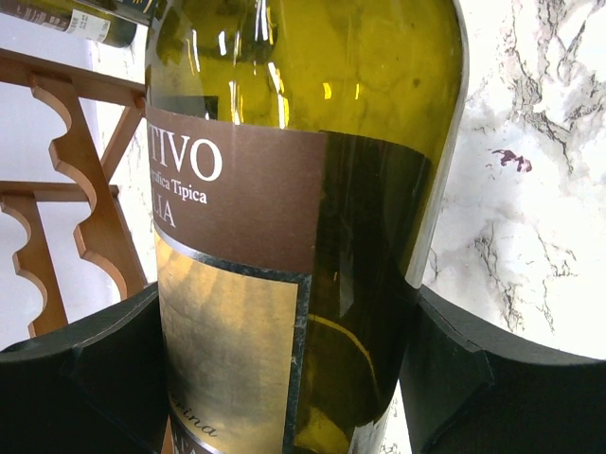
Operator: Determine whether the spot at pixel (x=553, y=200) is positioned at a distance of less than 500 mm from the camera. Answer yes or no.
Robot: yes
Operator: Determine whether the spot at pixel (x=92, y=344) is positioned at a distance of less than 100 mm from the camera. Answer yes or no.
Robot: yes
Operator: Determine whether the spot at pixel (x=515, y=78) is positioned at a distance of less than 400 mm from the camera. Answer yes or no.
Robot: yes
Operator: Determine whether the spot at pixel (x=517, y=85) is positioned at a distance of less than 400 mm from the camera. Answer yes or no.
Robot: yes
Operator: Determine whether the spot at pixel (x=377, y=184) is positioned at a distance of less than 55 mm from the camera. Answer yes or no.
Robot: no
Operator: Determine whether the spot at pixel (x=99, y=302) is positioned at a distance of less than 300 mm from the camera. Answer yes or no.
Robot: no
